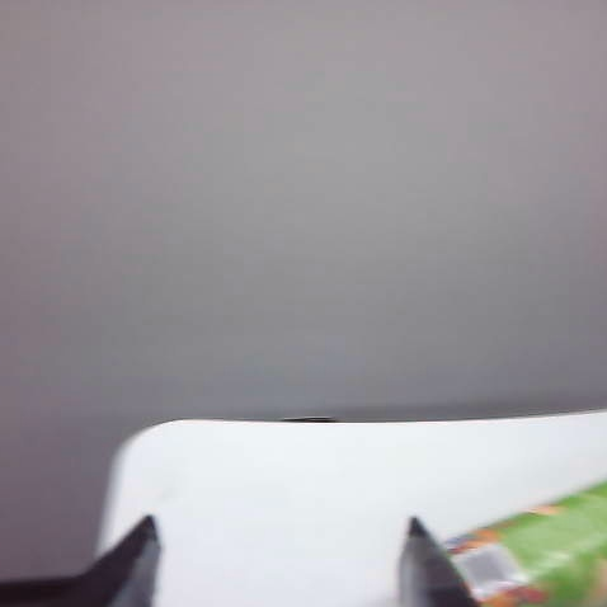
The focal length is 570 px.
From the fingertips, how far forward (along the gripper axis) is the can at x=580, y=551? Approximately 16.1 centimeters
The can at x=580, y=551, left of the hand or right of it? Right
